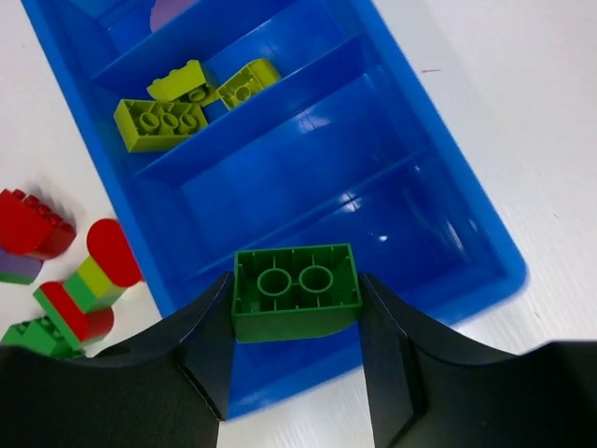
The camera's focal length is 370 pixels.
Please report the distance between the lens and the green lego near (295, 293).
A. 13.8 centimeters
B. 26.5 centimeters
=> A
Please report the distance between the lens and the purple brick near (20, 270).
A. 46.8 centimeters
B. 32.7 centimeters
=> B
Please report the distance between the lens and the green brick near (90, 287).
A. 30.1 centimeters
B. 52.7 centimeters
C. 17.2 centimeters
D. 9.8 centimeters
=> A
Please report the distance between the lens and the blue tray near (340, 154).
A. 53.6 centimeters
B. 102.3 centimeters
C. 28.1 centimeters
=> C
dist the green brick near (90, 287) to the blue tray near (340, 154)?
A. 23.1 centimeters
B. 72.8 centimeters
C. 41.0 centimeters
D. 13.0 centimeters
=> A
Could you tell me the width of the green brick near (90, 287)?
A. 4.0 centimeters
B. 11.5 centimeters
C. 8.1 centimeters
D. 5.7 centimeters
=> A
